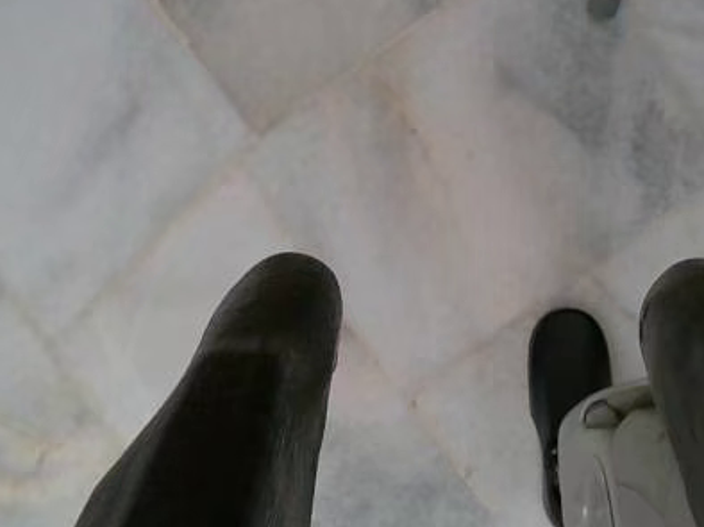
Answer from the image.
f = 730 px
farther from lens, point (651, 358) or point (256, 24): point (256, 24)
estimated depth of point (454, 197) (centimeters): 64.8
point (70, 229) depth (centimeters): 72.6
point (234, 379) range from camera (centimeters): 7.3
